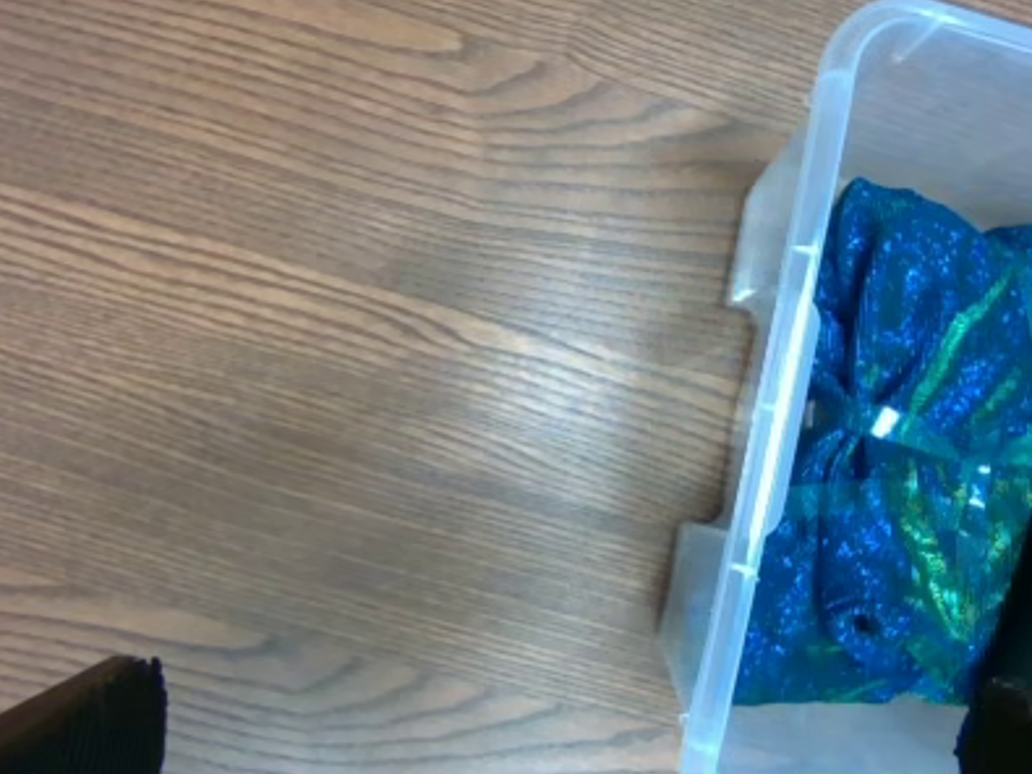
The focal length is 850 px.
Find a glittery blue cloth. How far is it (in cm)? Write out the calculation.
Pixel: (970, 315)
Opposite edges: (879, 701), (983, 234)
Span in the image = √((983 − 879)² + (701 − 234)²) = 478 px
Real span ≈ 19.4 cm
Depth = focal length × real span ÷ span in the image = 850 × 19.4 ÷ 478 = 34.5 cm
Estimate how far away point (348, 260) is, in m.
0.382
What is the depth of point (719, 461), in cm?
39.9
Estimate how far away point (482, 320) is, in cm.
38.8
